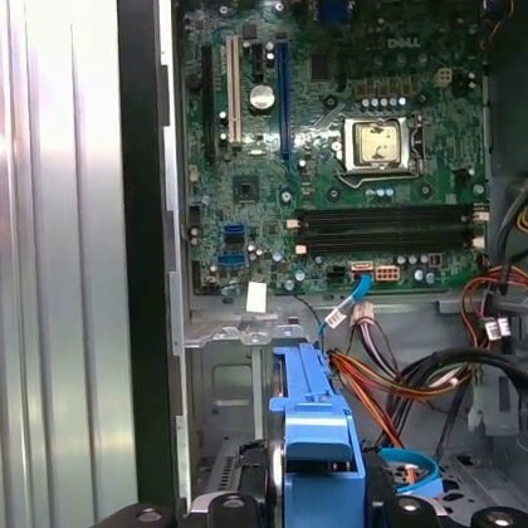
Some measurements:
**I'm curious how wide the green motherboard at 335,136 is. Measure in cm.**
25

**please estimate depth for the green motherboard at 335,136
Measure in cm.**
41

